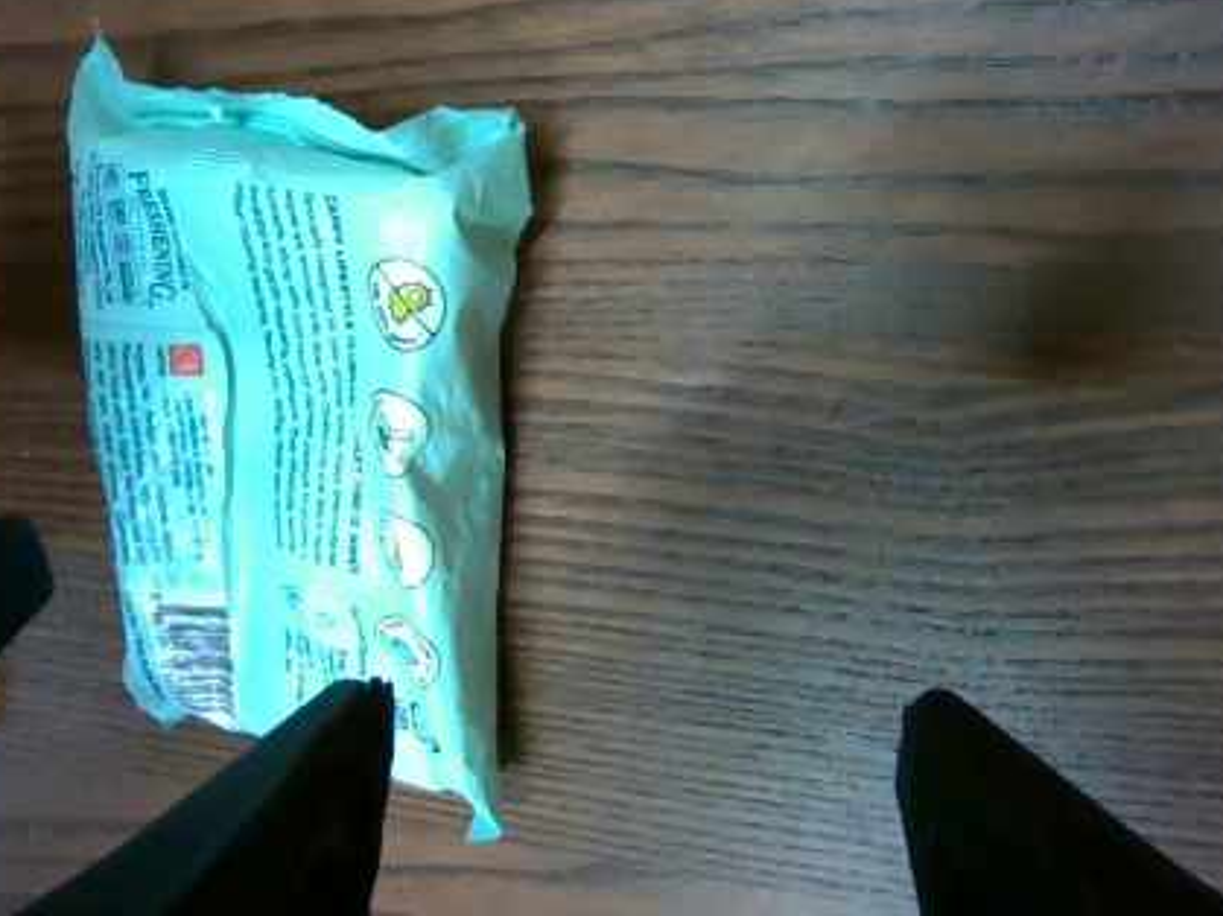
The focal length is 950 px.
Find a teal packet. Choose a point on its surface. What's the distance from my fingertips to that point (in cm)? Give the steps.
Where the fingertips would meet: pixel (649, 734), depth ~ 9.5 cm
Teal packet: pixel (293, 234), depth ~ 13.1 cm
Forward = object depth - fingertip depth = 13.1 - 9.5 = 3.6 cm
Right of the fingertips ~ -5.0 cm
Down from the fingertips ~ -5.6 cm
Straight-line distance = sqrt(forward**2 + right**2 + down**2) = sqrt(3.6**2 + (-5.0)**2 + (-5.6)**2) = 8.3 cm
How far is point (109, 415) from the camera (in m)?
0.153
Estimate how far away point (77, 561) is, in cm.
19.9
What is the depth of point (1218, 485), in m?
0.126
